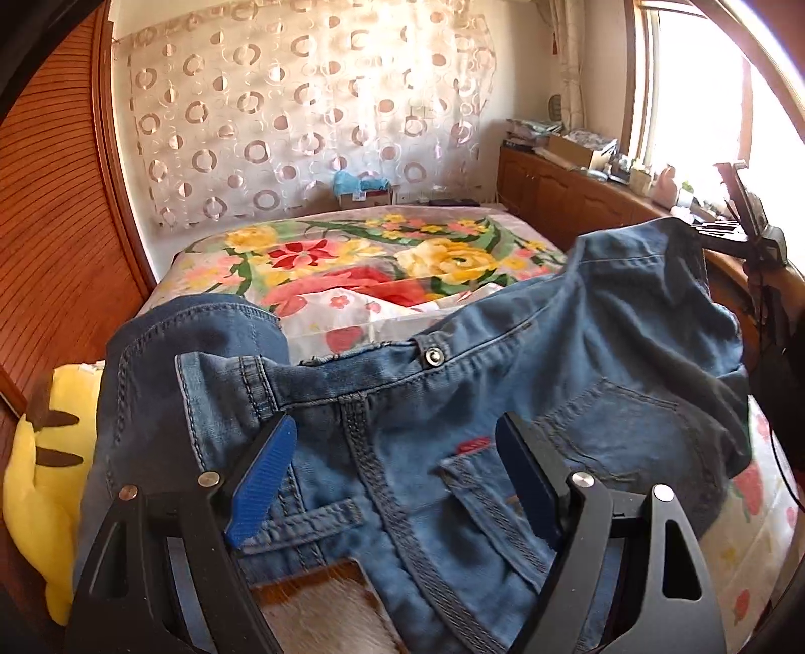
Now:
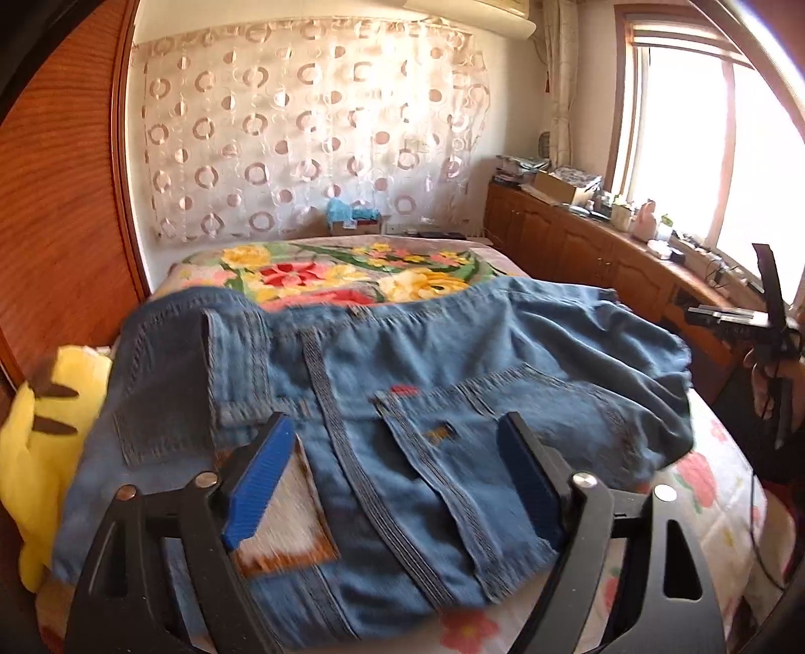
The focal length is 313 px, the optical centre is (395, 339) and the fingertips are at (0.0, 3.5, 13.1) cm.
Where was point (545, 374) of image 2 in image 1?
[624, 387]
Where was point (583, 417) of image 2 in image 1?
[669, 444]
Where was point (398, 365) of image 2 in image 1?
[464, 407]
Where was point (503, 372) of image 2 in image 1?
[582, 392]
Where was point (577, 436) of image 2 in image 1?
[664, 471]
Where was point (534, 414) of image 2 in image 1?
[624, 447]
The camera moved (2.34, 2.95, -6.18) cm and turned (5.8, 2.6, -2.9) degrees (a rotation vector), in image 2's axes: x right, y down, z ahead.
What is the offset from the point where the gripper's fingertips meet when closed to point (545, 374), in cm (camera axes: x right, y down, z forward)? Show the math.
Match in image 1: (624, 387)
Lens distortion: too large to triangulate
Estimated depth: about 23.1 cm
Right of the camera: about 12.1 cm
Down from the camera: about 2.9 cm
From the fingertips = (right, down, depth) - fingertips = (12.1, 2.9, 23.1) - (0.0, 3.5, 13.1) = (12.1, -0.6, 10.0) cm
Between the fingers? no
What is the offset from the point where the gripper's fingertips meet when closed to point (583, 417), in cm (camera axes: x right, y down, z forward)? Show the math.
Match in image 1: (669, 444)
Lens distortion: too large to triangulate
Estimated depth: about 18.8 cm
Right of the camera: about 13.4 cm
Down from the camera: about 5.6 cm
From the fingertips = (right, down, depth) - fingertips = (13.4, 5.6, 18.8) - (0.0, 3.5, 13.1) = (13.4, 2.1, 5.7) cm
Between the fingers? no
